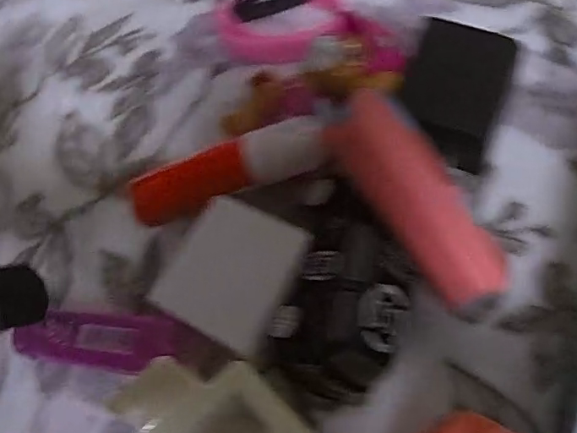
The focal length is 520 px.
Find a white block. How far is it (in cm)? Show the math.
Location: (233, 278)
Edges: (196, 329), (258, 209)
Span in the image = sqrt((258 - 196)**2 + (329 - 209)**2) = 135 px
Actual span ~ 4.2 cm
Depth = focal length * actual span / span in the image = 520 * 4.2 / 135 = 16.2 cm
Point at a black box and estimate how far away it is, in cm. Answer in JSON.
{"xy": [465, 75], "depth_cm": 16.8}
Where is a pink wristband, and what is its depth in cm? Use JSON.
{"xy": [275, 30], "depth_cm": 23.0}
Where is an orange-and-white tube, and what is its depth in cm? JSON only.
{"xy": [225, 172], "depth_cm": 16.8}
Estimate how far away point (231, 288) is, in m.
0.157
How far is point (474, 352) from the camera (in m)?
0.159
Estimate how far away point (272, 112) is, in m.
0.180
